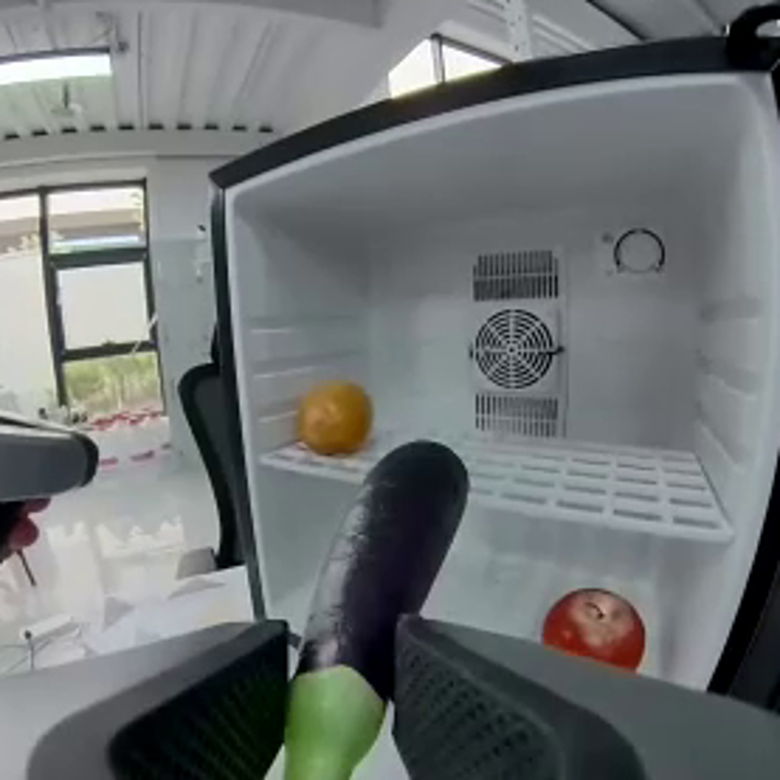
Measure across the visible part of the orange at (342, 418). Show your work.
True size ≈ 6.1 cm
Edges: (297, 418), (370, 418)
Apparent size = 370 - 297 = 73 px
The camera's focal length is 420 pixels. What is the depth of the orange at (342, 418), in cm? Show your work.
Distance from the camera = focal length × true size / apparent size = 420 × 6.1 / 73 = 35.1 cm
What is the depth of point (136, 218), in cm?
332.1
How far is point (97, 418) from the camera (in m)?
3.292
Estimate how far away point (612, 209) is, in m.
0.333
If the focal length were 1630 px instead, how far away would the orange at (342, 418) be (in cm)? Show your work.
Distance from the camera = focal length × true size / apparent size = 1630 × 6.1 / 73 = 136.2 cm
